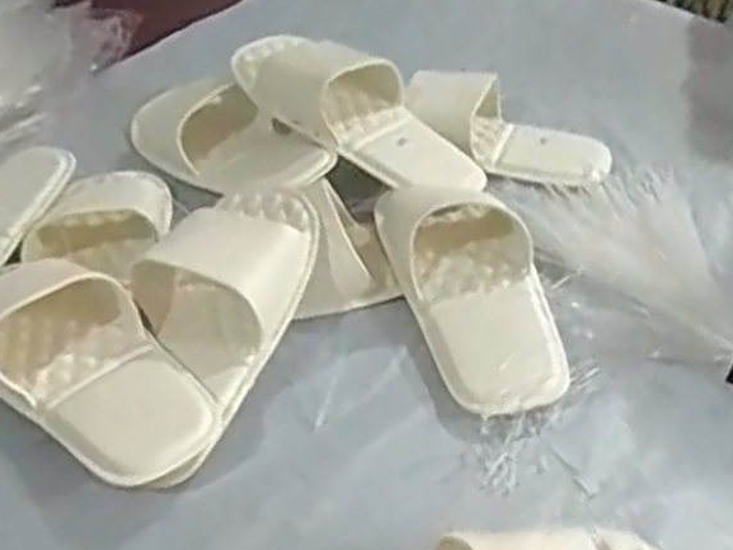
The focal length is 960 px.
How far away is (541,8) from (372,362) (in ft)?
1.988

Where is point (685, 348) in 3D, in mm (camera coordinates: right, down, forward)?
(213, 49, 627)

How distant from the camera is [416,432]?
1.926 ft

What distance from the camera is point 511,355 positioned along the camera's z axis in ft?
1.986

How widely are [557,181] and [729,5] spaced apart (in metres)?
0.740

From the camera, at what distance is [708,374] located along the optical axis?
61.3 centimetres

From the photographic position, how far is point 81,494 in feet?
1.820

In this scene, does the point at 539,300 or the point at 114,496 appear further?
the point at 539,300

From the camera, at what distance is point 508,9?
1084mm

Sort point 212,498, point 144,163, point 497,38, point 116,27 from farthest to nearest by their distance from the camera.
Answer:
point 497,38 > point 116,27 > point 144,163 > point 212,498

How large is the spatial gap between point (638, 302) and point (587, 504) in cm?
17.9

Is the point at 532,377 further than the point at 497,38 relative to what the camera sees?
No

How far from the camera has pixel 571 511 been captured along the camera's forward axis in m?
0.536

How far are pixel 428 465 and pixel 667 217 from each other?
0.314 meters

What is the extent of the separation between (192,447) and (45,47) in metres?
0.456

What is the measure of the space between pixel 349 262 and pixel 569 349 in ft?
0.525

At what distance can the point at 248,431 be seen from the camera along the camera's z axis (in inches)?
23.01

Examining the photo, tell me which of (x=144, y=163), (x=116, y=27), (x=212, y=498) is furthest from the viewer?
(x=116, y=27)

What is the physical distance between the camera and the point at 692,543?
1.730 ft

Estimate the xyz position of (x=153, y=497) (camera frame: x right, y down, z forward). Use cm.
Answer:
(-12.3, 12.8, 55.1)

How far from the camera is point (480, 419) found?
58.5cm

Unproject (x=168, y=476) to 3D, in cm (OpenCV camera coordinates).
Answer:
(-11.3, 11.6, 54.8)

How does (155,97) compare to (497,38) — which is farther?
(497,38)
